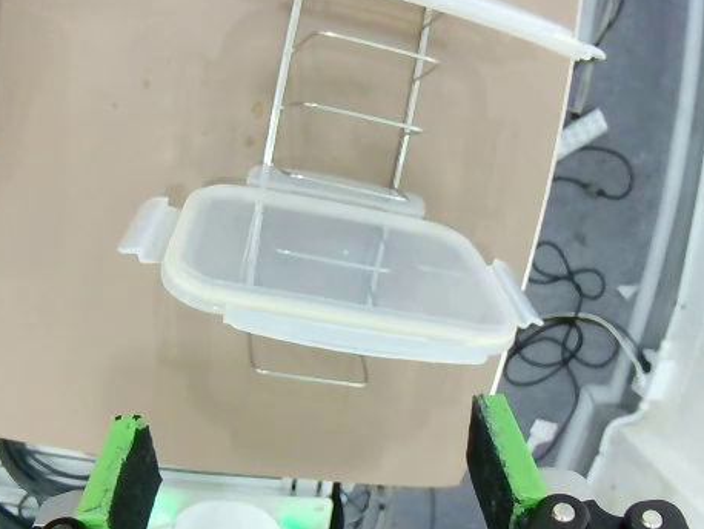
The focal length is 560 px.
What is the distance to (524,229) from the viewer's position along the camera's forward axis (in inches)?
16.84

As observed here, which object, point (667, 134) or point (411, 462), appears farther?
point (667, 134)

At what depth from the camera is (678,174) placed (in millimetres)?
1464

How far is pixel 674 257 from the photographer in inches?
58.03

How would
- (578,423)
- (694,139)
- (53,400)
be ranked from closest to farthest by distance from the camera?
(53,400) → (694,139) → (578,423)

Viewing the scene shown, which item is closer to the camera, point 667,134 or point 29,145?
point 29,145

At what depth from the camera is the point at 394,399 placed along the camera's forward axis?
432 mm

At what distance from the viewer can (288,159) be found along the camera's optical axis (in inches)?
15.05

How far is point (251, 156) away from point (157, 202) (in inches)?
2.83

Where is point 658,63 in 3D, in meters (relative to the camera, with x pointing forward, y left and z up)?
(1.405, -0.904, 0.600)

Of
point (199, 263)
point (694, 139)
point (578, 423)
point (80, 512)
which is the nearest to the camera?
point (80, 512)

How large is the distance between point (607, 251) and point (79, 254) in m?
1.473

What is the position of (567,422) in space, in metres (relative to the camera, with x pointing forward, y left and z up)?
(1.592, -0.672, -0.478)

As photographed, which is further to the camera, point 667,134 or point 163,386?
point 667,134

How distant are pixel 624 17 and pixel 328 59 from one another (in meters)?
1.398

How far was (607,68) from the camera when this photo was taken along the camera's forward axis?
139.7cm

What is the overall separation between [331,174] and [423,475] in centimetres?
26.2

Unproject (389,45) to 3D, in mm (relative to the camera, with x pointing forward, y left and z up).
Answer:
(381, -28, 158)

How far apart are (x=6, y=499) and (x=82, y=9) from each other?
1.802 ft

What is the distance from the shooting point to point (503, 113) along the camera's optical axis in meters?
0.407

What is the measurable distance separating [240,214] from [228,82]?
0.101 meters

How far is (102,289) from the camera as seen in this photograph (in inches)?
14.64

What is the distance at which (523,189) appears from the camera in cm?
42.2
